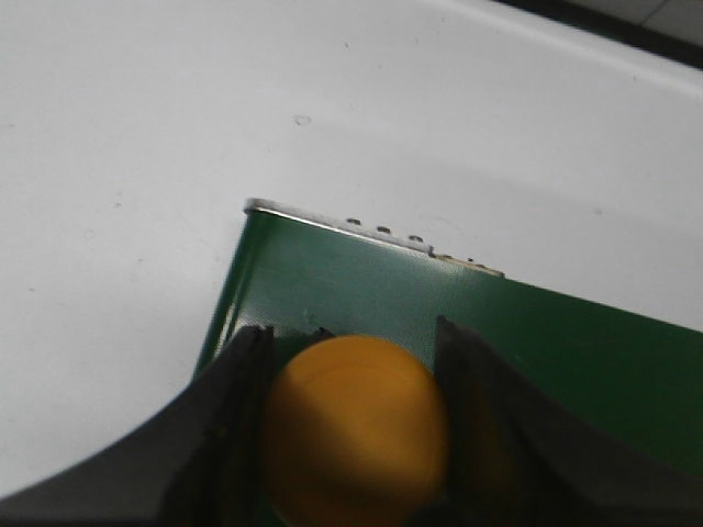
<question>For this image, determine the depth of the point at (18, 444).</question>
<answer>The depth is 252 mm.</answer>
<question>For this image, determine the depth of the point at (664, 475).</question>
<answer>The depth is 67 mm.</answer>
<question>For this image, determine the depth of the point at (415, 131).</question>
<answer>The depth is 313 mm.</answer>
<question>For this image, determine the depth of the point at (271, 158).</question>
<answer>The depth is 298 mm.</answer>
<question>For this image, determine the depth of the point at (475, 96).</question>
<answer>The depth is 323 mm.</answer>
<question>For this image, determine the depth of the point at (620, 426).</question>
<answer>The depth is 220 mm.</answer>
